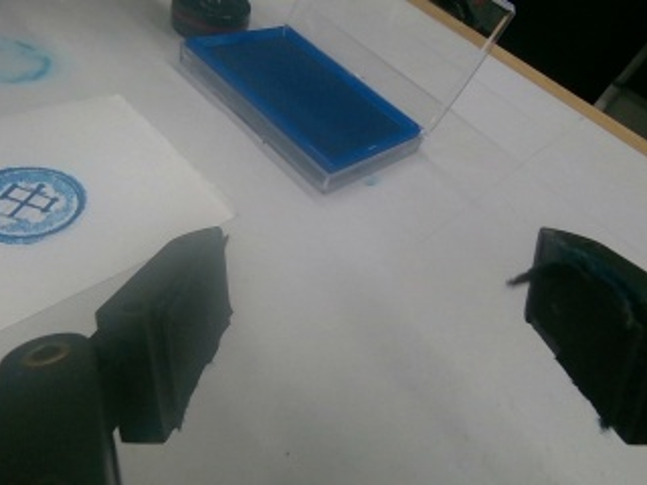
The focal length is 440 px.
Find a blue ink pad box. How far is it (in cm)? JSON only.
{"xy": [324, 83], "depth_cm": 28.0}
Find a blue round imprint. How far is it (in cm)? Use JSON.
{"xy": [21, 205], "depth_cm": 17.7}
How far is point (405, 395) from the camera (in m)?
0.17
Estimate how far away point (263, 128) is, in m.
0.24
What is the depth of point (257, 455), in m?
0.14
